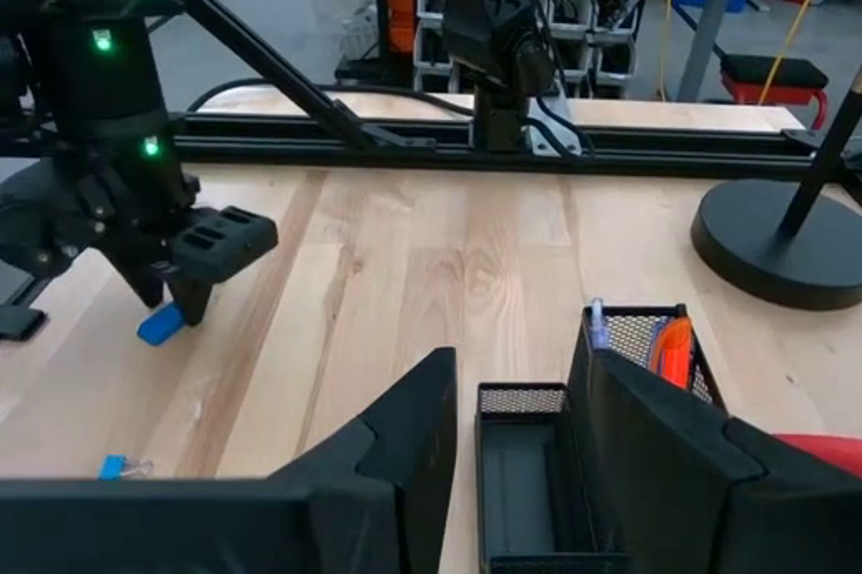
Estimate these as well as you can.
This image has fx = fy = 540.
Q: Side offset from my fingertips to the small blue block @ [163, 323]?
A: Left 228mm.
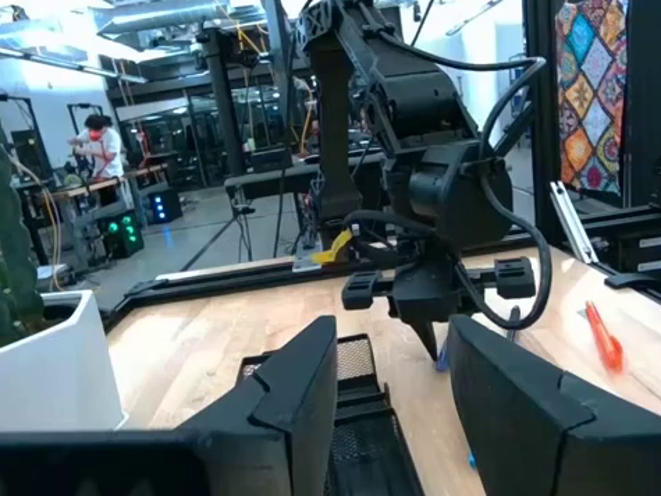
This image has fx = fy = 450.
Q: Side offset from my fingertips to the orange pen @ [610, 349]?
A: Right 240mm.
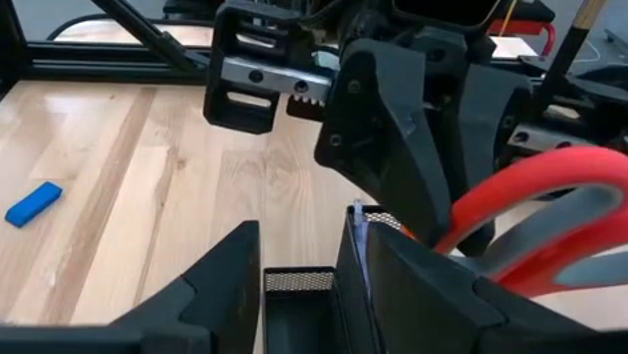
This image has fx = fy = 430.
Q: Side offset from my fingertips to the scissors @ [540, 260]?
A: Right 69mm.
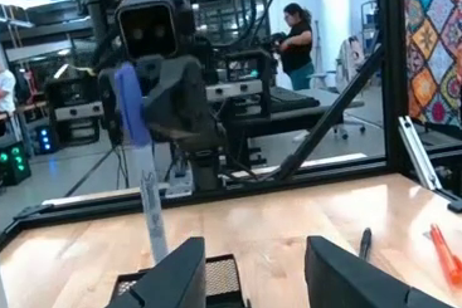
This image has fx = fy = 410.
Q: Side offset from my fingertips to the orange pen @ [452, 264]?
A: Right 243mm.
